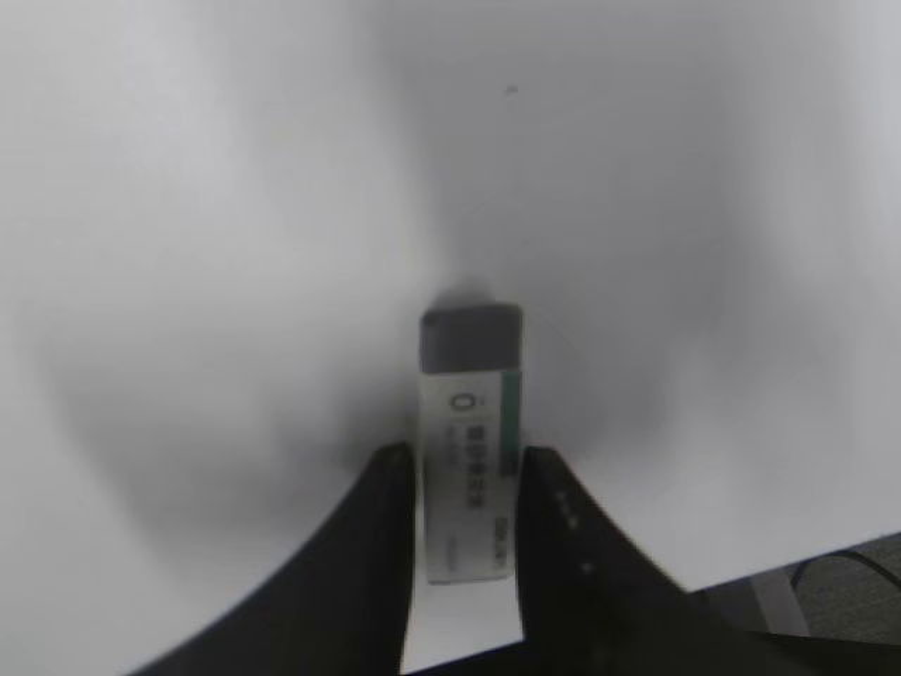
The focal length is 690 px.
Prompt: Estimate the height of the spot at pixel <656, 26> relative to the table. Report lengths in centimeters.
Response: 0.0cm

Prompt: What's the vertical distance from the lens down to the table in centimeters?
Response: 9.4cm

